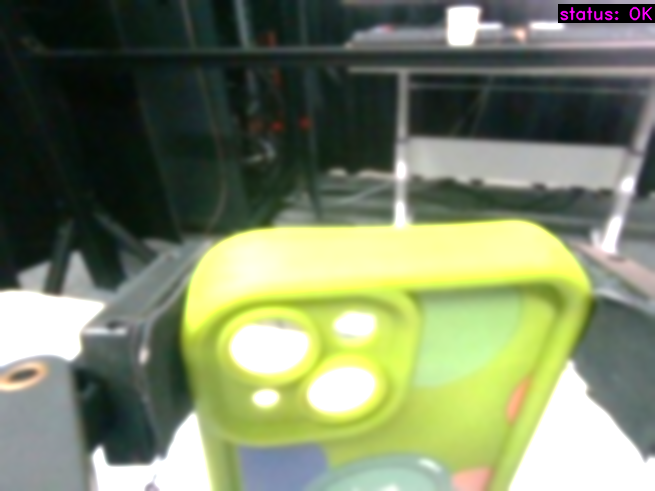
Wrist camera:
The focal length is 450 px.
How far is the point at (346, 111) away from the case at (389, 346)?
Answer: 2.13 m
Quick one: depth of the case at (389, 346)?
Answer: 0.08 m
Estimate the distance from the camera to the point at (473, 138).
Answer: 1.84 m
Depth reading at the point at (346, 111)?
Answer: 2.10 m
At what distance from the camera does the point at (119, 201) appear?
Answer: 1.59 m
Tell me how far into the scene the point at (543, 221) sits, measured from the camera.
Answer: 1.82 m
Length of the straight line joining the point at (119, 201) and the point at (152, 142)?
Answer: 0.26 m
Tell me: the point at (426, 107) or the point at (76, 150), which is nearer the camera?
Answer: the point at (76, 150)
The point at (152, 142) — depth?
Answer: 1.49 m
